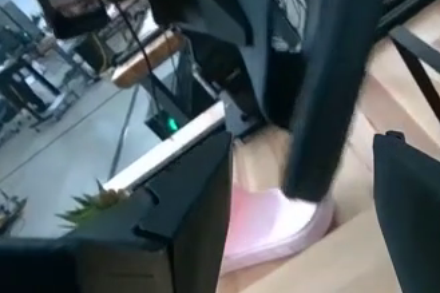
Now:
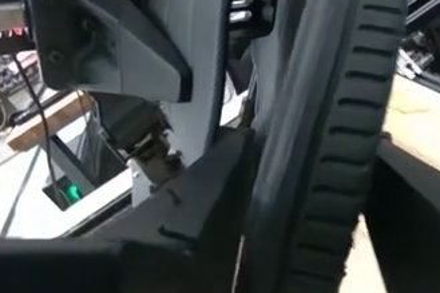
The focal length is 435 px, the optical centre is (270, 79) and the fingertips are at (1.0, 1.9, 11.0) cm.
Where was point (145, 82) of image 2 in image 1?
[221, 30]
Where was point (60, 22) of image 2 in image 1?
out of view
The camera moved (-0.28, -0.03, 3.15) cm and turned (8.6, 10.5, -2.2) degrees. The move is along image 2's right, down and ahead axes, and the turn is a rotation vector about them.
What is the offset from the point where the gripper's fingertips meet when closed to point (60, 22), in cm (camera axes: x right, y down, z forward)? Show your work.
In image 1: out of view, so can't triangulate
Depth by eye: about 15.4 cm
Right of the camera = (x - centre x) * depth / focal length = (60 - 270) * 15.4 / 435 = -7.4 cm
Down from the camera = (y - centre y) * depth / focal length = (22 - 79) * 15.4 / 435 = -2.0 cm
Offset = (right, down, depth) - fingertips = (-7.4, -2.0, 15.4) - (1.0, 1.9, 11.0) = (-8.4, -3.9, 4.4) cm
Between the fingers? no
